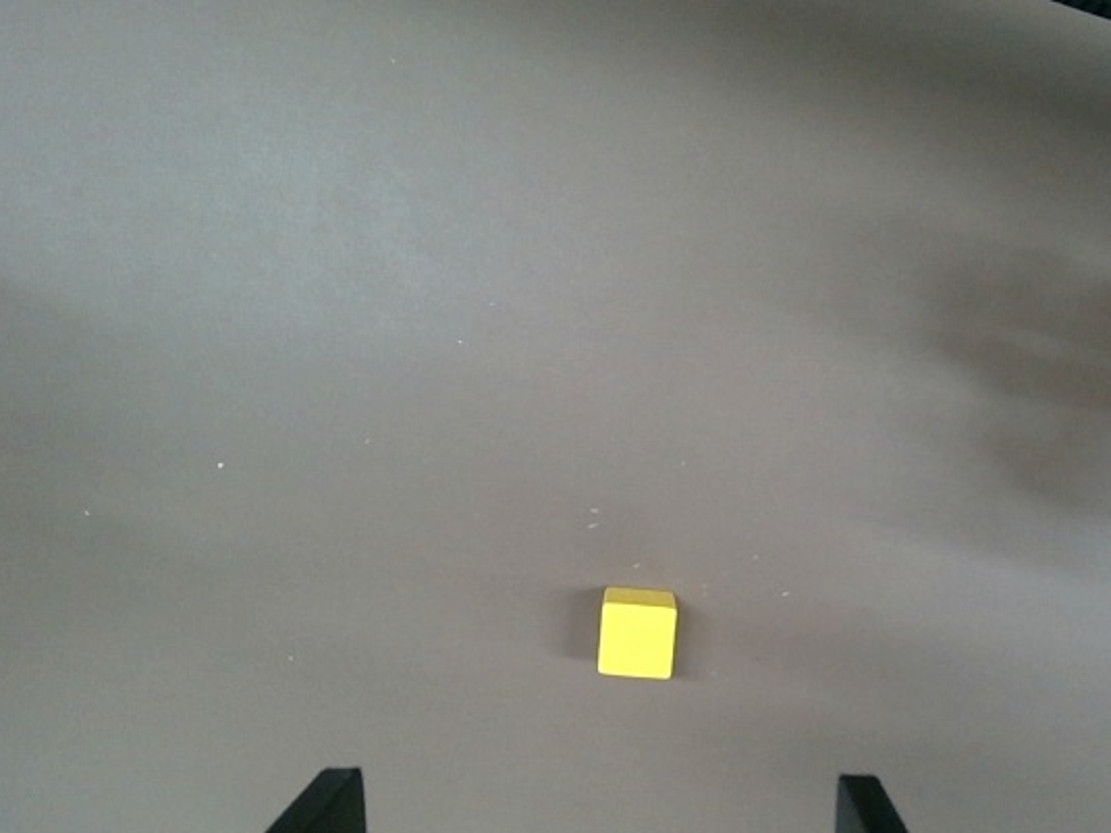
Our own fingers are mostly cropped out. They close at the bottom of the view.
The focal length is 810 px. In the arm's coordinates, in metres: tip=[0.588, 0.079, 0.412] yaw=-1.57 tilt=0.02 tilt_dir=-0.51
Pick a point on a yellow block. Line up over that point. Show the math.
Yellow block: at (636, 613)
Spot straight below the gripper: (633, 530)
Error right in the image ≈ 0.002 m
Error up in the image ≈ -0.050 m
Image right, in the arm's axes = (cos(yaw), sin(yaw)) = (cos(-1.57), sin(-1.57)) = (0.001, -1.000)
Image up, in the arm's axes = (-sin(yaw), cos(yaw)) = (1.000, 0.001)
Move = error right · image right + error up · image up = 0.002 · (0.001, -1.000) + (-0.050) · (1.000, 0.001) = (-0.050, -0.002) m
New position = tip + move = (0.588, 0.079) + (-0.050, -0.002) = (0.538, 0.077) m
Distance to move = √((-0.050)² + (-0.002)²) = 0.050 m
Already lined up (within 0.02 m)? 0.050 ≥ 0.02, so no
